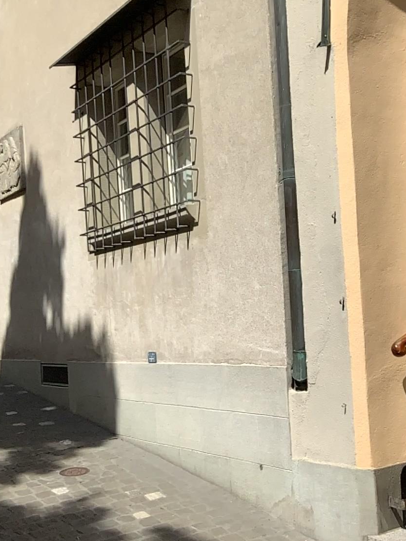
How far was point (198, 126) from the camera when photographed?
15.6 feet

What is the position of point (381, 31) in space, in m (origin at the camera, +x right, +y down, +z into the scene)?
(0.87, -1.16, 3.82)

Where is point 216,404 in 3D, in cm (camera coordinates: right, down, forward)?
(8, 79, 456)

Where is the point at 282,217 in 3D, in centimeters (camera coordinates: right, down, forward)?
(41, -27, 403)

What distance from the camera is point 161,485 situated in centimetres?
465

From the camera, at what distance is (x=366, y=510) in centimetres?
360

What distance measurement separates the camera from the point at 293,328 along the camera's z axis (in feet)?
12.9

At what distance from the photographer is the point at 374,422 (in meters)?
3.64

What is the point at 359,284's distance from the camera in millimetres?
3656

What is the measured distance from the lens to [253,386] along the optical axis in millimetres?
4252

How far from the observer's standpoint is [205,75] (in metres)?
4.70

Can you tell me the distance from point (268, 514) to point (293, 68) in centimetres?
232

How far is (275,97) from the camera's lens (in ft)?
13.5
